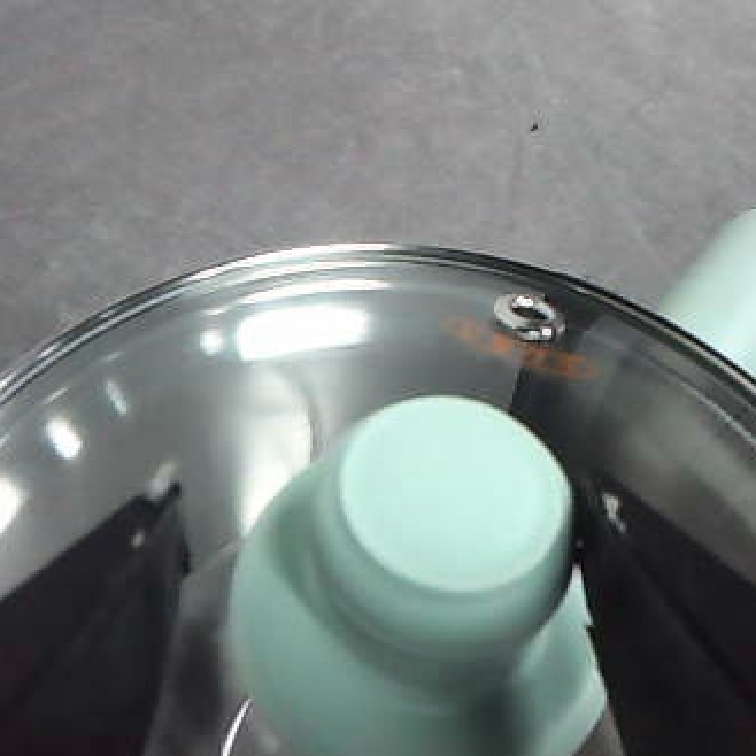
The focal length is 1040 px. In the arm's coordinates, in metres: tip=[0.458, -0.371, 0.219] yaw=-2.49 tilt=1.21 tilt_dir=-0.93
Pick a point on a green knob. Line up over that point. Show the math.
Green knob: pixel (426, 591)
Going straight down, the gripper lands at: (390, 509)
Error right in the image ≈ 0.003 m
Error up in the image ≈ -0.014 m
Image right, in the arm's axes = (cos(yaw), sin(yaw)) = (cos(-2.49), sin(-2.49)) = (-0.795, -0.606)
Image up, in the arm's axes = (-sin(yaw), cos(yaw)) = (0.606, -0.795)
Move = error right × image right + error up × image up = 0.003 × (-0.795, -0.606) + (-0.014) × (0.606, -0.795) = (-0.011, 0.009) m
Target = tip + move = (0.458, -0.371) + (-0.011, 0.009) = (0.447, -0.362) m
Distance to move = √((-0.011)² + 0.009²) = 0.014 m
Lined up to begin with (within 0.02 m)? 0.014 < 0.02, so yes
